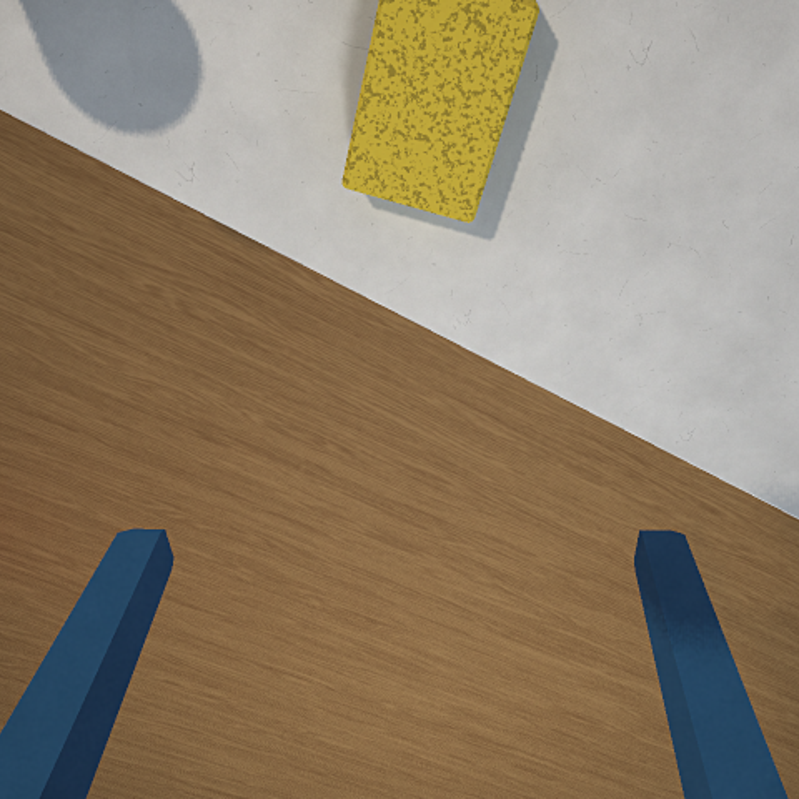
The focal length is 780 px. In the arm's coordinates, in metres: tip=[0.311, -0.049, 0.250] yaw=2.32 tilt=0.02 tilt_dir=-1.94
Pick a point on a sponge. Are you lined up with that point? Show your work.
Sponge: at (436, 100)
Spot straight below the gripper: (448, 103)
Offset right in the image ≈ -0.006 m
Offset up in the image ≈ 0.001 m
Image right, in the arm's axes = (cos(yaw), sin(yaw)) = (cos(2.32), sin(2.32)) = (-0.681, 0.732)
Image up, in the arm's axes = (-sin(yaw), cos(yaw)) = (-0.732, -0.681)
Move = offset right × image right + offset up × image up = -0.006 × (-0.681, 0.732) + 0.001 × (-0.732, -0.681) = (0.003, -0.005) m
New position = tip + move = (0.311, -0.049) + (0.003, -0.005) = (0.314, -0.054) m
Distance to move = √(0.003² + (-0.005)²) = 0.006 m
Lined up (within 0.02 m)? 0.006 < 0.02, so yes
